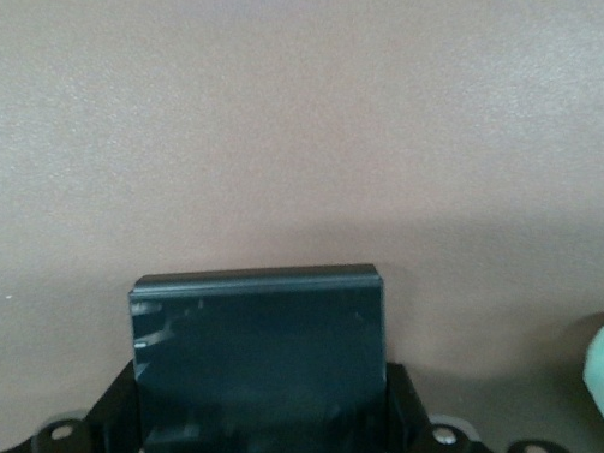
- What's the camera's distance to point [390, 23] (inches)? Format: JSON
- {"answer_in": 5.7}
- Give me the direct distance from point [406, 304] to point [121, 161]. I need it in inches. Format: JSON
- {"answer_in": 4.0}
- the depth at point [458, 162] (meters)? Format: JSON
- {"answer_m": 0.148}
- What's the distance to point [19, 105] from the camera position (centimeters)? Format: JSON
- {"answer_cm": 14.7}
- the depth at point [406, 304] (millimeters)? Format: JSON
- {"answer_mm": 151}
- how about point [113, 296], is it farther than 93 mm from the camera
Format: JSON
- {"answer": true}
